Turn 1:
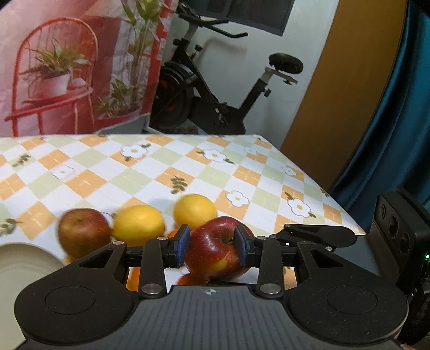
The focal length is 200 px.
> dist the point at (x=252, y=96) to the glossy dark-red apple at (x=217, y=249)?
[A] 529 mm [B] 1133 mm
[B]
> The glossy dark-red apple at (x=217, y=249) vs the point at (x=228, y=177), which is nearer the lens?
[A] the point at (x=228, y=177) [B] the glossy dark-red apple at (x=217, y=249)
[B]
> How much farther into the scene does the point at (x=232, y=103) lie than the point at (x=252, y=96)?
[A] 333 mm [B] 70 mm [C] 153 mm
[A]
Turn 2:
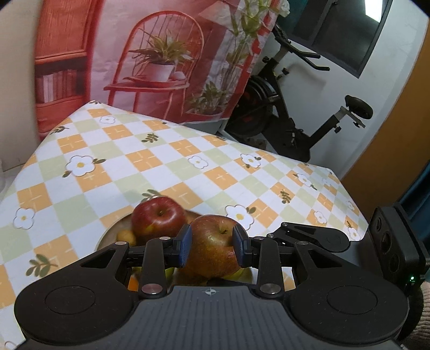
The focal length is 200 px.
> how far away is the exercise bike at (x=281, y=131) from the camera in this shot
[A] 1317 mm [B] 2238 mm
[A]
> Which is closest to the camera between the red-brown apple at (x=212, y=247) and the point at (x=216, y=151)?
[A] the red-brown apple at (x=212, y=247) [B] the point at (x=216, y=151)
[A]
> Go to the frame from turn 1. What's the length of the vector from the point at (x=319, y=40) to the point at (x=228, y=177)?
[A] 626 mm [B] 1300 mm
[B]
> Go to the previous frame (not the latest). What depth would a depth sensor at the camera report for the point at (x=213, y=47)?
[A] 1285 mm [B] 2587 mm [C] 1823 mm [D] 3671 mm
[A]
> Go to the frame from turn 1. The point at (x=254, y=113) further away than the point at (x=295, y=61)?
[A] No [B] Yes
[B]
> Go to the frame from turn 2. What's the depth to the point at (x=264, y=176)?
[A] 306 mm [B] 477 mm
[B]
